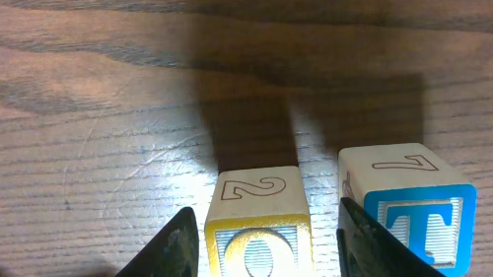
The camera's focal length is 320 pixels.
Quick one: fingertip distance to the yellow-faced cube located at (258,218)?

1.3 centimeters.

